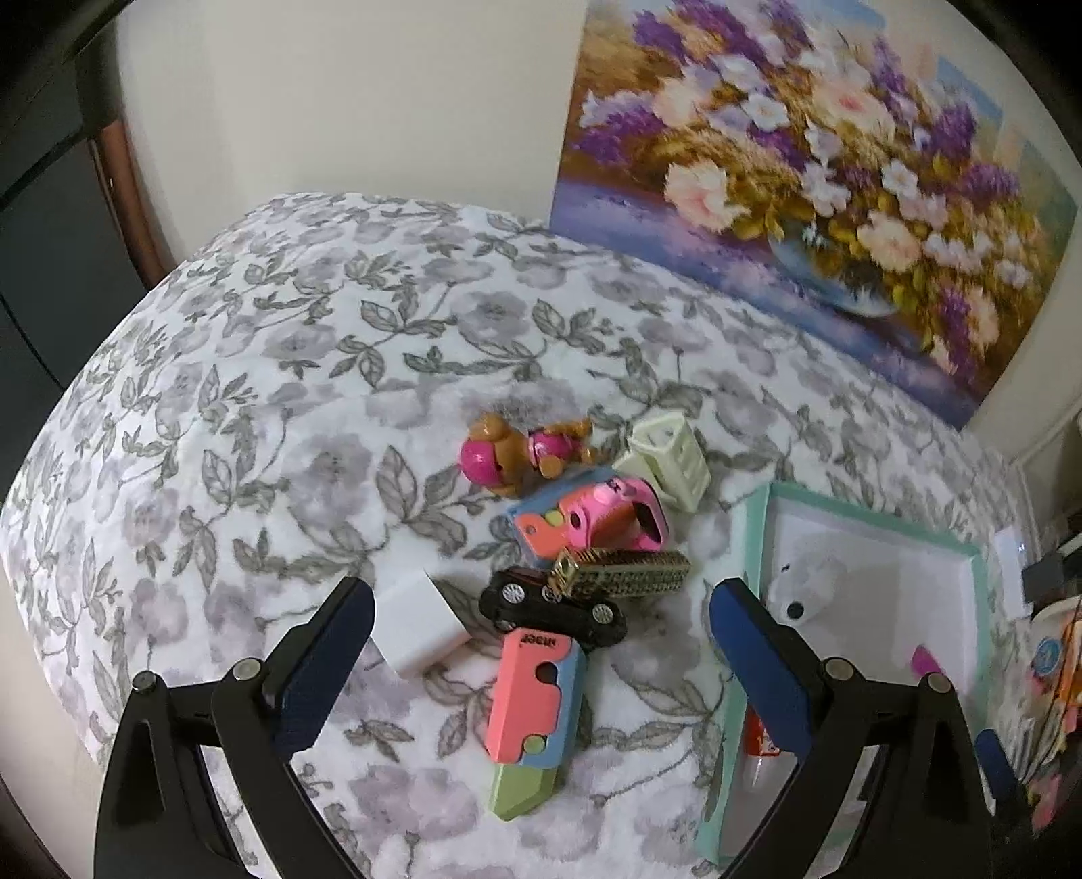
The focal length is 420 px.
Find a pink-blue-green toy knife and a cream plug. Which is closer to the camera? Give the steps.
Pink-blue-green toy knife: at (534, 710), depth ≈ 16.9 cm
Cream plug: at (666, 460), depth ≈ 21.3 cm
Depths: 16.9 < 21.3
Closer to the camera: pink-blue-green toy knife
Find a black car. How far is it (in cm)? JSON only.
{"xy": [551, 605], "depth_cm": 18.5}
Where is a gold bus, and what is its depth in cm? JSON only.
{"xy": [619, 571], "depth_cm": 18.9}
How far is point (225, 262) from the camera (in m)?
0.371
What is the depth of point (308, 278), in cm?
34.8
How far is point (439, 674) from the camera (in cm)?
19.0
